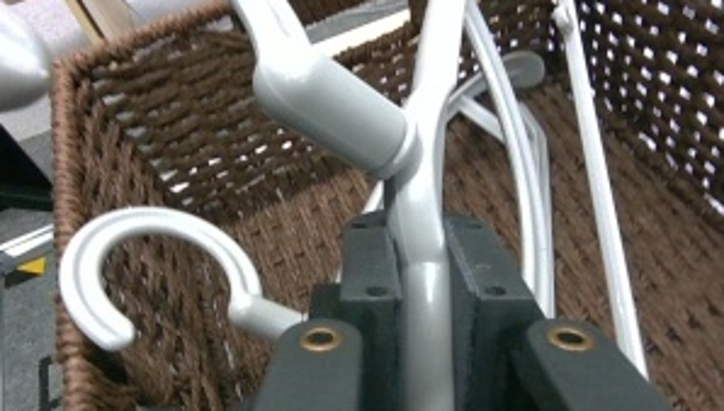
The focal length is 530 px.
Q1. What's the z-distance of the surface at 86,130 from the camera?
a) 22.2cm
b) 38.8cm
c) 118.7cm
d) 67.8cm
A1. a)

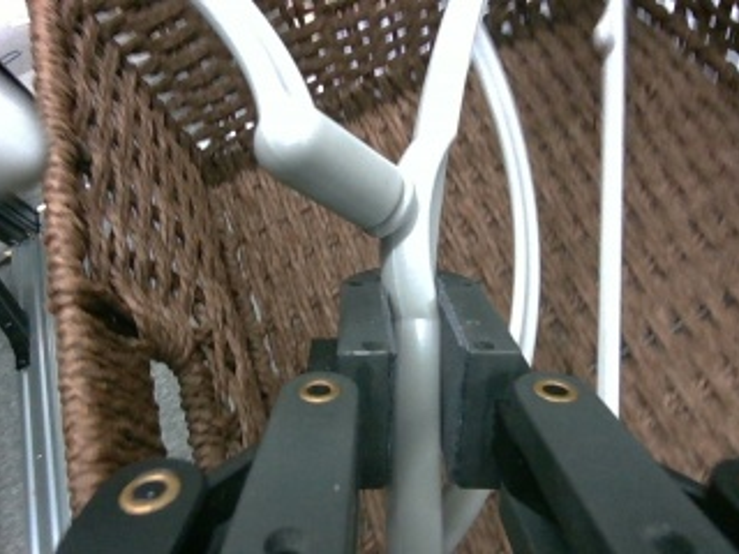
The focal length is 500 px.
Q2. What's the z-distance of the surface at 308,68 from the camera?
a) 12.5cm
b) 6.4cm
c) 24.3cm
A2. c)

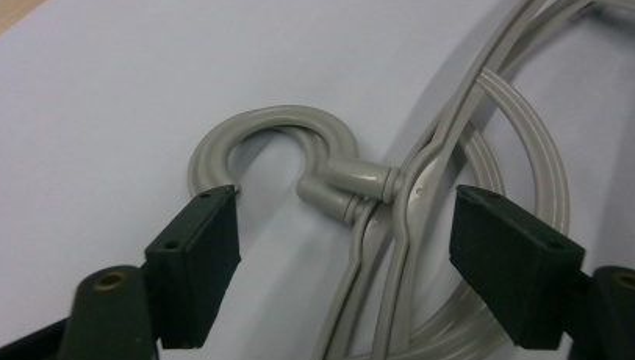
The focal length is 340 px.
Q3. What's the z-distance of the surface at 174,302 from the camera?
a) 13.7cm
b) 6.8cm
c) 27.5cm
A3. b)

